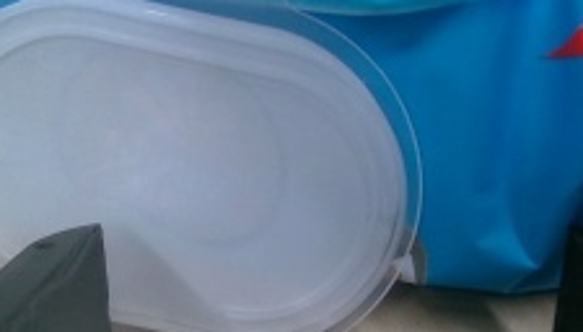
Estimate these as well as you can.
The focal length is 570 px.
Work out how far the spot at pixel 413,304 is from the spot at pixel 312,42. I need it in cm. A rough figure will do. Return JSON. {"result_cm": 6}
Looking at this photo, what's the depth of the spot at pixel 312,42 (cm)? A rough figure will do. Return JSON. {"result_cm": 9}
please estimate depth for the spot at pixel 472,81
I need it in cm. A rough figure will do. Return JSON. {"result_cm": 9}
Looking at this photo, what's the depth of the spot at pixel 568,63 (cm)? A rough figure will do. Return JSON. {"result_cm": 8}
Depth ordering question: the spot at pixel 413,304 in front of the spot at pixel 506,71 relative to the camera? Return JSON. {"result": false}
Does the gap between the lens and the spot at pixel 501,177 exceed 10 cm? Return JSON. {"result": false}
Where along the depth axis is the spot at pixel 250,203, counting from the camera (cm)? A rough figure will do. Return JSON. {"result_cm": 9}
